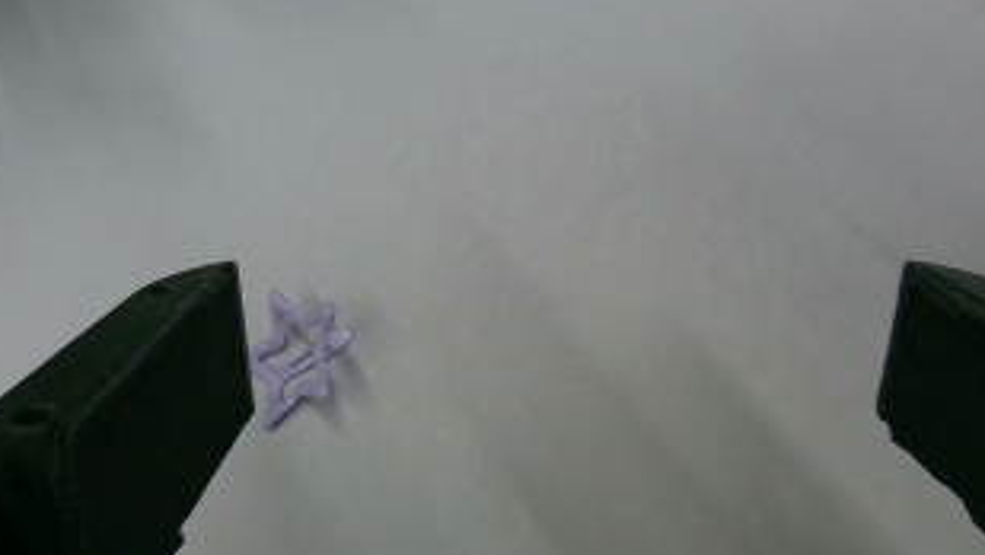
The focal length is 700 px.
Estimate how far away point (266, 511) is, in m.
0.14
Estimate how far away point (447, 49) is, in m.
0.20
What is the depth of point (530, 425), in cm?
13.8
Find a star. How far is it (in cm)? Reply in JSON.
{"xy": [298, 355], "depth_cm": 15.2}
